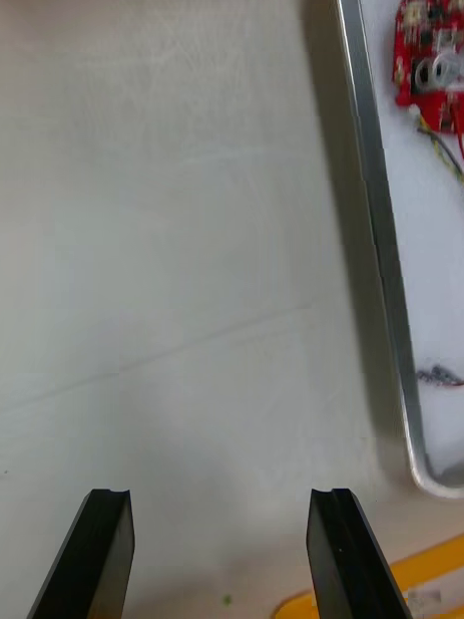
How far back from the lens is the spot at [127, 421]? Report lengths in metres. 0.231 metres.
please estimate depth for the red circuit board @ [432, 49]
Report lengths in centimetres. 21.5 centimetres.
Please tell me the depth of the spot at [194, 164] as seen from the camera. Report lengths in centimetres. 20.7 centimetres.
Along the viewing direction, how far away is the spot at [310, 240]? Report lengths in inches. 9.0 inches.
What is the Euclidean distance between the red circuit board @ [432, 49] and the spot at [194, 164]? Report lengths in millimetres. 144 millimetres.
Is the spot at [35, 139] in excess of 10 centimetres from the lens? Yes.
